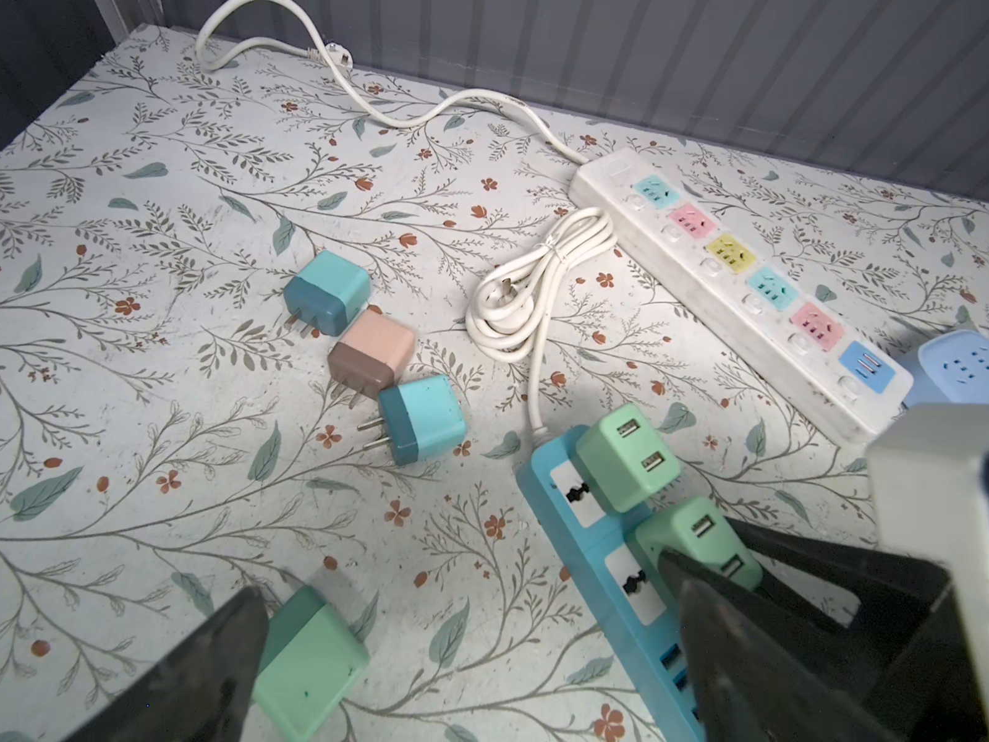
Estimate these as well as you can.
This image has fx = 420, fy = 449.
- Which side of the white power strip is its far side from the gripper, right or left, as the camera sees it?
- right
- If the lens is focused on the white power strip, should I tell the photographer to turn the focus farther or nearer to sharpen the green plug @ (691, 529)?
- nearer
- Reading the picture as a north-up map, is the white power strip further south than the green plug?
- no
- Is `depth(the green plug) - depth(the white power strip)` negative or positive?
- negative
